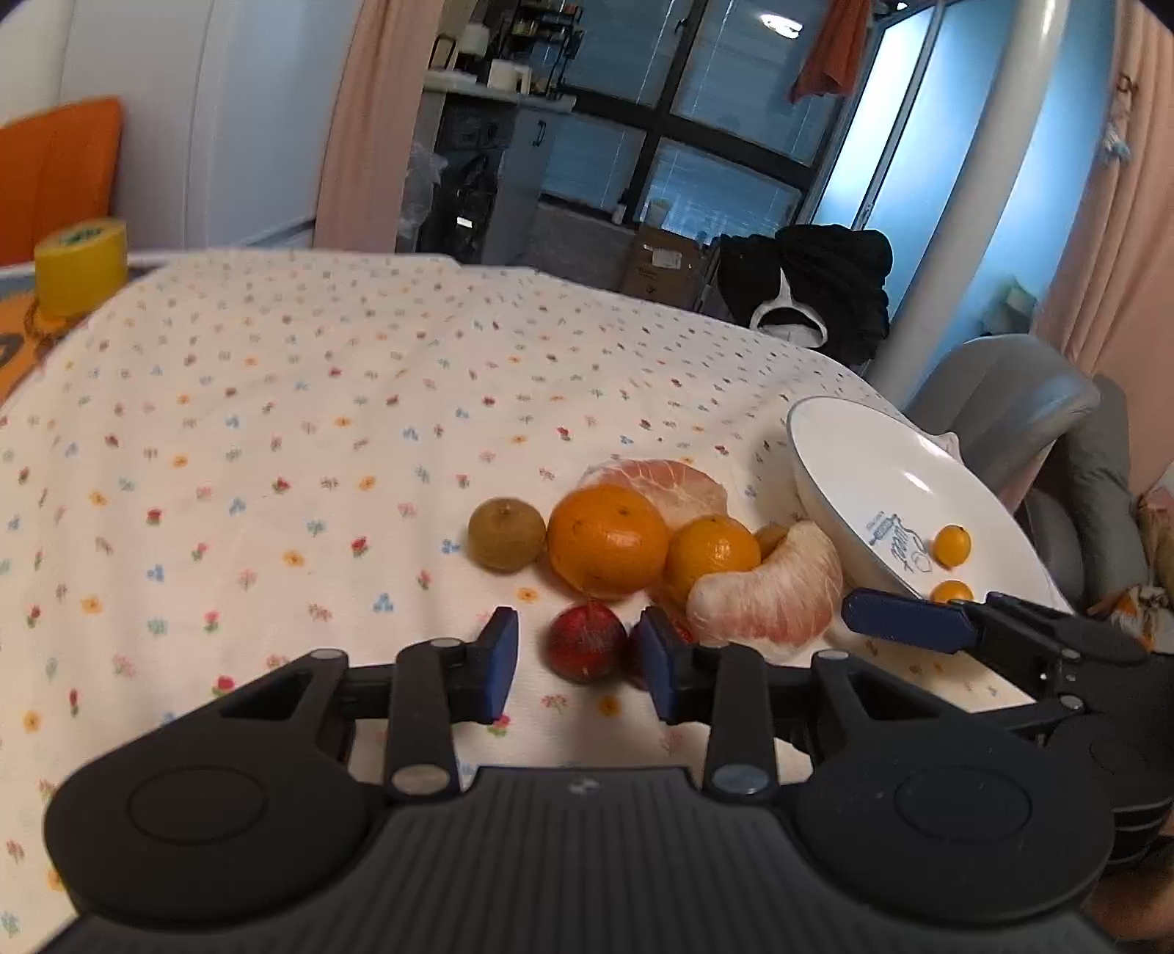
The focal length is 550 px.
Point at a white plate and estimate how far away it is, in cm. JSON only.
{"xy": [874, 481], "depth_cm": 32.2}
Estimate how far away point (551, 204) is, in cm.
247.9
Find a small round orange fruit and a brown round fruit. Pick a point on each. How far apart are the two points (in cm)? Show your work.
Small round orange fruit: at (605, 534), depth: about 18.1 cm
Brown round fruit: at (507, 531), depth: about 18.8 cm
Difference in the image plane: about 3.4 cm
Depth difference = 18.8 - 18.1 = 0.7 cm
Total distance = sqrt(difference in the image plane^2 + depth difference^2) = sqrt(3.4^2 + 0.7^2) = 3.5 cm
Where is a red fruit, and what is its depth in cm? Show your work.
Location: (585, 641)
Edge pixels: (573, 681), (597, 602)
Size in the image = sqrt((597 - 573)^2 + (681 - 602)^2) = 83 px
Actual size: about 2.6 cm
Depth = focal length * actual size / size in the image = 550 * 2.6 / 83 = 17.2 cm
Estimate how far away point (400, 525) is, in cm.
19.5
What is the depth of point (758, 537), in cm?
23.0
